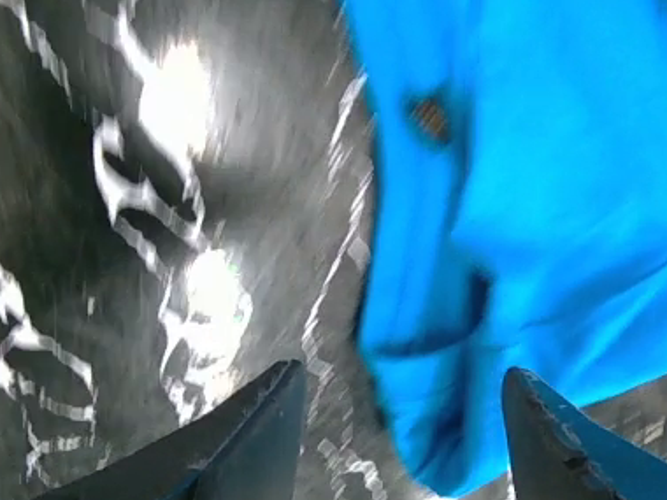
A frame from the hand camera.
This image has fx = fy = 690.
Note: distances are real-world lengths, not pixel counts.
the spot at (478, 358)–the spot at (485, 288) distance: 3 cm
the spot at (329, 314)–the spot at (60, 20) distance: 11 cm
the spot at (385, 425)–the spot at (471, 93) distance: 12 cm
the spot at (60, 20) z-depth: 17 cm
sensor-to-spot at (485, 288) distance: 23 cm
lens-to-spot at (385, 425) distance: 24 cm
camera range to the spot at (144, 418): 21 cm
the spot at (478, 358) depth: 22 cm
